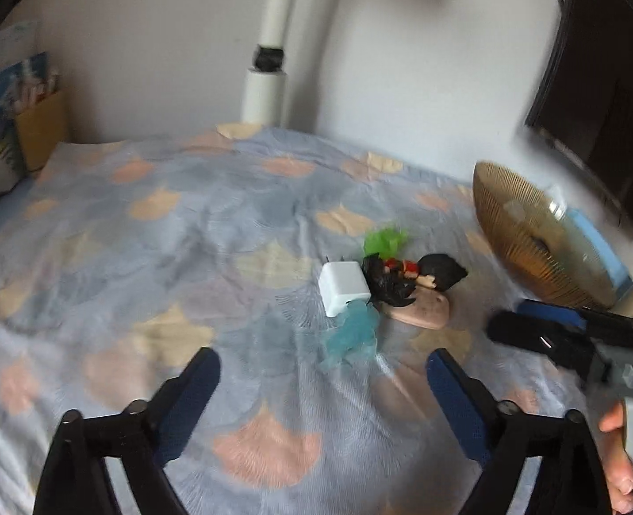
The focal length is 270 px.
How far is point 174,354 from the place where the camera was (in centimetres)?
14.0

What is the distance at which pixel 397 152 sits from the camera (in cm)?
39.6

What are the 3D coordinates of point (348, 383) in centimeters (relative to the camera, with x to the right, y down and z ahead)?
(1.9, 7.5, 14.9)

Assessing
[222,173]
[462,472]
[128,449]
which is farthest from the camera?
[222,173]

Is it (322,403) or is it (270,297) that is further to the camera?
(270,297)

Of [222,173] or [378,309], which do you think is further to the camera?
[222,173]

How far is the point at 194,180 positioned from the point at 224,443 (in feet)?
0.75

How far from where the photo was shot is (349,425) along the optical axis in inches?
5.14

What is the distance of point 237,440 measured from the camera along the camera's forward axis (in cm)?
11.4

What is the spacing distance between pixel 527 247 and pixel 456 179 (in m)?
0.27

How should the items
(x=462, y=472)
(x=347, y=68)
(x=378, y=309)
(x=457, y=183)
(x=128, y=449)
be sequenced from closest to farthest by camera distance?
(x=128, y=449) → (x=462, y=472) → (x=378, y=309) → (x=347, y=68) → (x=457, y=183)

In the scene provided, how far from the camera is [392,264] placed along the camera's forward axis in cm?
20.9

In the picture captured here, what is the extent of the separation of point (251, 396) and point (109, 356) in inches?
3.74

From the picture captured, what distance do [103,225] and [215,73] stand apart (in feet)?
0.82

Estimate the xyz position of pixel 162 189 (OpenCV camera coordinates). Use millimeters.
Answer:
(-154, -70, 236)

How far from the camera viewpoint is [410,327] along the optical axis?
7.37 inches

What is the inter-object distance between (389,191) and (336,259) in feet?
0.48

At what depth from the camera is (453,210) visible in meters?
0.33

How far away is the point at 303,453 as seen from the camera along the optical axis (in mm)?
116

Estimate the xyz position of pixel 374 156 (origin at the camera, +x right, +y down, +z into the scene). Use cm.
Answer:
(7.6, -13.3, 33.6)

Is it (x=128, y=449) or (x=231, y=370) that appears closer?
(x=128, y=449)

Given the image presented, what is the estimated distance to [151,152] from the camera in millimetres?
267

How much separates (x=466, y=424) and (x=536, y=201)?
1.477 feet
